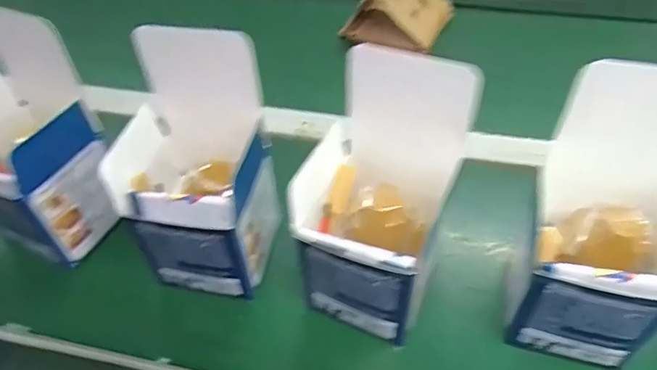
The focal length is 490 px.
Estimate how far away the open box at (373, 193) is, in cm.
33.2
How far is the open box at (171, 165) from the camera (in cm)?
36.5
